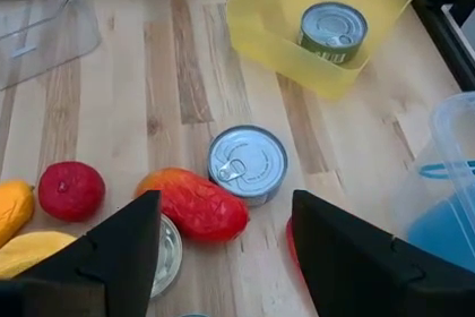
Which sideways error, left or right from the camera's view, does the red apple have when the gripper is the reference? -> left
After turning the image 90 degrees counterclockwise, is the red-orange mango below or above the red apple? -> above
